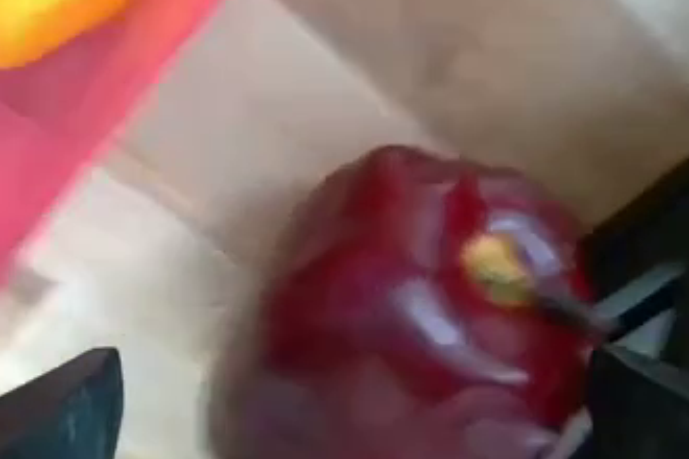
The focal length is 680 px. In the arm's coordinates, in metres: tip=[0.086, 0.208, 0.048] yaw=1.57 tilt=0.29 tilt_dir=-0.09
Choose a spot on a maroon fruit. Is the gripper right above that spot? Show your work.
Maroon fruit: at (406, 347)
Spot straight below the gripper: (370, 364)
Error right in the picture ≈ 0.005 m
Error up in the picture ≈ 0.003 m
Picture right, in the arm's axes = (cos(yaw), sin(yaw)) = (cos(1.57), sin(1.57)) = (0.001, 1.000)
Picture up, in the arm's axes = (-sin(yaw), cos(yaw)) = (-1.000, 0.001)
Move = error right × picture right + error up × picture up = 0.005 × (0.001, 1.000) + 0.003 × (-1.000, 0.001) = (-0.003, 0.005) m
New position = tip + move = (0.086, 0.208) + (-0.003, 0.005) = (0.083, 0.213) m
Distance to move = √((-0.003)² + 0.005²) = 0.006 m
Lined up (within 0.02 m)? 0.006 < 0.02, so yes
